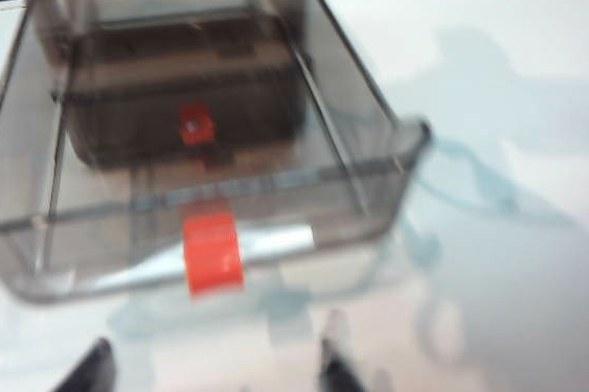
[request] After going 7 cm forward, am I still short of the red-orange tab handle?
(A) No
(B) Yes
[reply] A
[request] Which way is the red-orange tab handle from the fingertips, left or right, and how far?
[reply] Left: 0.5 cm.
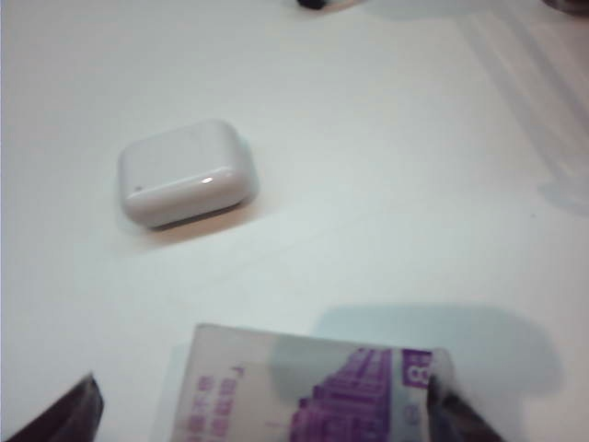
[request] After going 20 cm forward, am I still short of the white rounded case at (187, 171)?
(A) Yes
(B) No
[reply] B
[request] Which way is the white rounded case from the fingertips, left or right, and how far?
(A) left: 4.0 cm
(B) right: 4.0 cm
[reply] A
